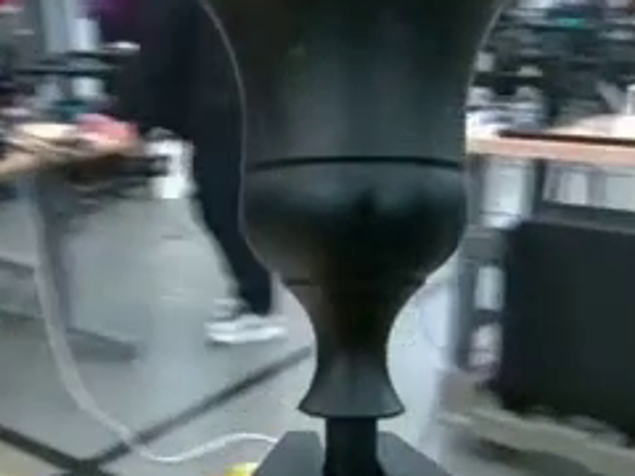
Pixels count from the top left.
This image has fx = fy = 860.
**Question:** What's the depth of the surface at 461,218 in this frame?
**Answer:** 98 millimeters

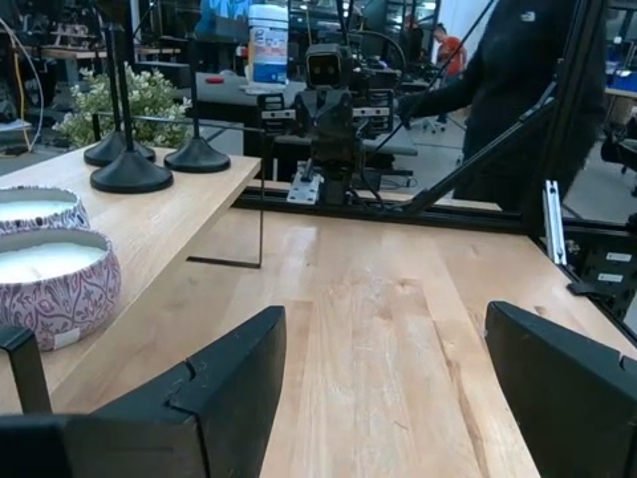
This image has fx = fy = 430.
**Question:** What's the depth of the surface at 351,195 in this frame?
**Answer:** 784 millimeters

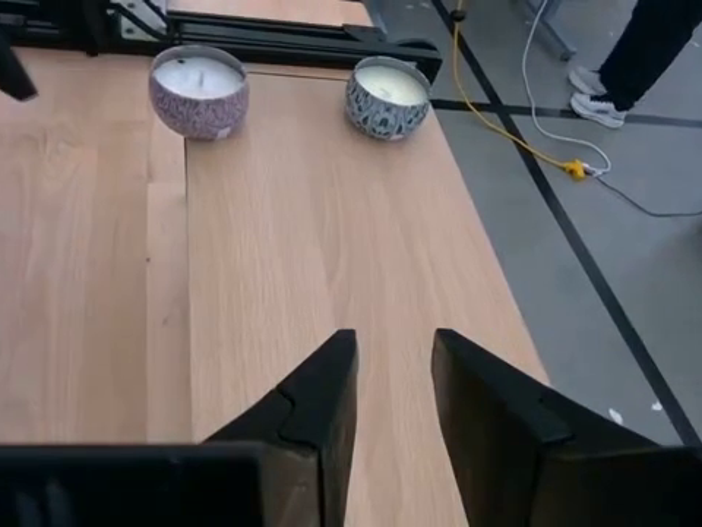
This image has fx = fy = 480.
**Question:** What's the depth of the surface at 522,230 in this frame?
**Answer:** 1850 millimeters

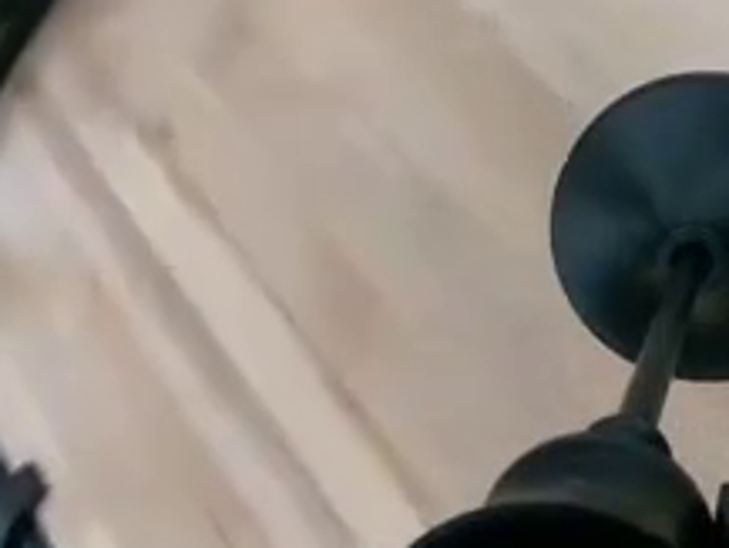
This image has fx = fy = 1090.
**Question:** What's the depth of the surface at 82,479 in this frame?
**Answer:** 713 millimeters

